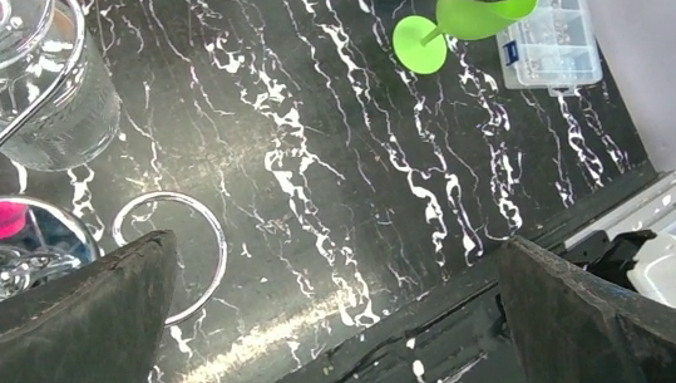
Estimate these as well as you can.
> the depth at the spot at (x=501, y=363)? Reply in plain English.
Looking through the camera, the spot at (x=501, y=363) is about 64.5 cm away.
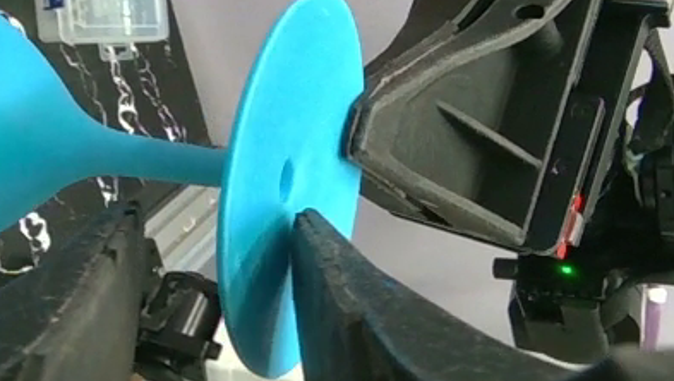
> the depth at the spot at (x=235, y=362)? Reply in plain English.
Looking through the camera, the spot at (x=235, y=362) is about 58.5 cm away.
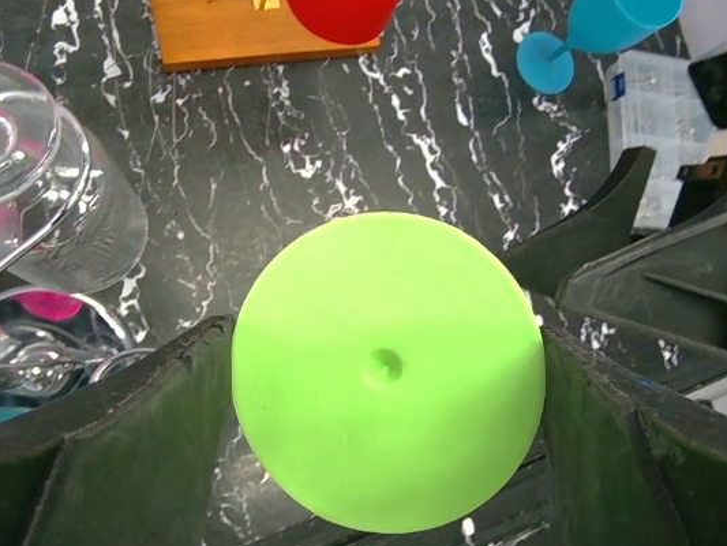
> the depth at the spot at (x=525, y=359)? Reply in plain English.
Looking through the camera, the spot at (x=525, y=359) is about 13.0 cm away.
